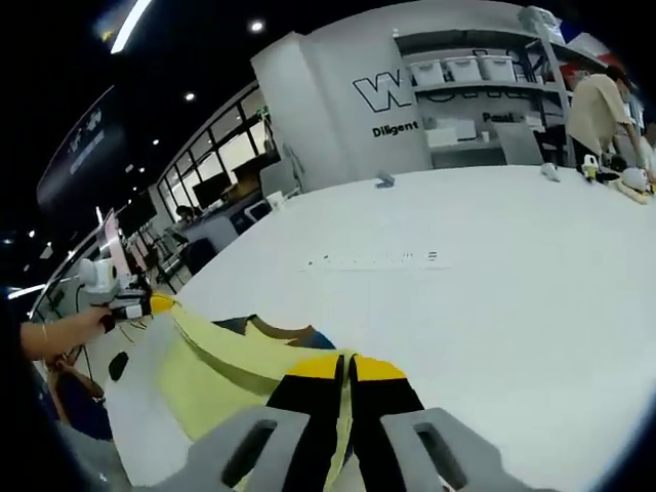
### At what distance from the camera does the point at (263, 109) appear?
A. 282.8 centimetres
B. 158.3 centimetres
A

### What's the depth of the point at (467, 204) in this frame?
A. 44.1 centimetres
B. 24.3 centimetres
A

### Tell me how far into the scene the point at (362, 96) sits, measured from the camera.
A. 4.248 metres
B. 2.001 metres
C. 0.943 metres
B

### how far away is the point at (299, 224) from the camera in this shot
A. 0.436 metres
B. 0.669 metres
B

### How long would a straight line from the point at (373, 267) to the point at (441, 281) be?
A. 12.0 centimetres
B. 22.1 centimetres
A

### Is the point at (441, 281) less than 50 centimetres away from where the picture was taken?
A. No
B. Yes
B

